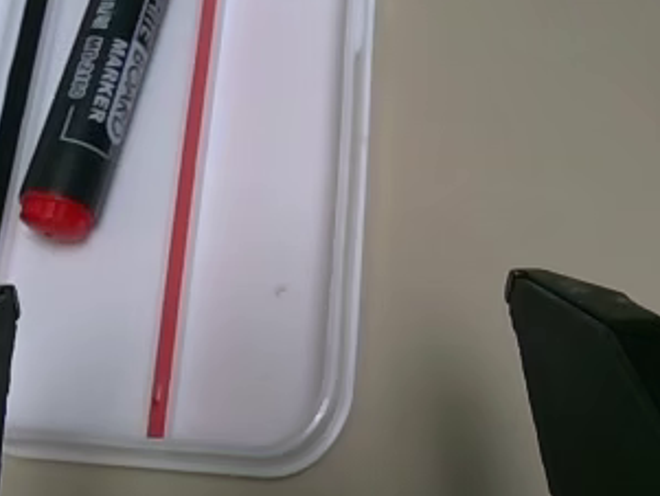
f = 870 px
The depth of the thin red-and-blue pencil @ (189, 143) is 20.1 cm.
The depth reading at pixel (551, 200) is 19.3 cm.
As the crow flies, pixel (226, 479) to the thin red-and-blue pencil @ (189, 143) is 7.7 cm.
